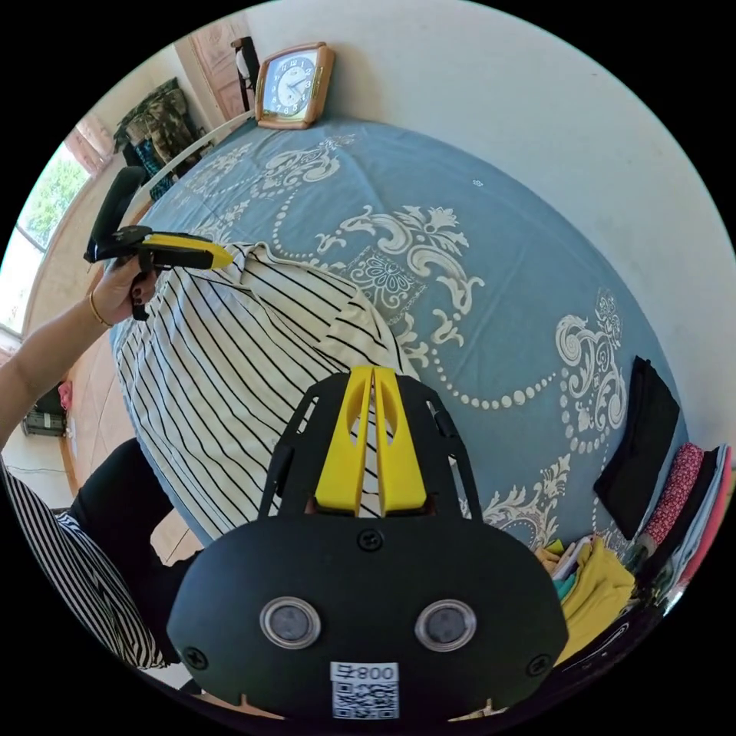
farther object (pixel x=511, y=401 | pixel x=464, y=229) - pixel x=464, y=229
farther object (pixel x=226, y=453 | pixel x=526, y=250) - pixel x=526, y=250
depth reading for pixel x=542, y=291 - 0.308 meters
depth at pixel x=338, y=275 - 0.337 meters
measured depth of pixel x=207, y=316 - 0.326 meters
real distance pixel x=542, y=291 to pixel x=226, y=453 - 0.618 meters
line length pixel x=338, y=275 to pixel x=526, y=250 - 0.376 meters
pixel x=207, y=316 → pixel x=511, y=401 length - 0.535 meters
